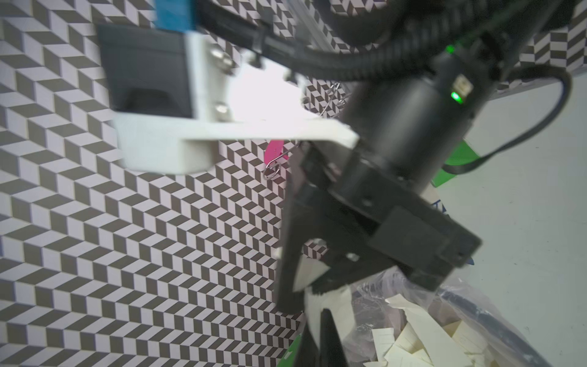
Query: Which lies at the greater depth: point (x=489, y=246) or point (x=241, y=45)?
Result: point (x=489, y=246)
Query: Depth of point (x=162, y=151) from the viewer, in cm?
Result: 6.9
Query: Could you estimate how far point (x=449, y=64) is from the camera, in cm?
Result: 7.0
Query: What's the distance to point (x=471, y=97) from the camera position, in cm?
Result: 7.4
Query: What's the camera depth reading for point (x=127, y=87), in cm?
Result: 6.4
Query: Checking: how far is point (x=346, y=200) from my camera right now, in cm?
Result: 5.9
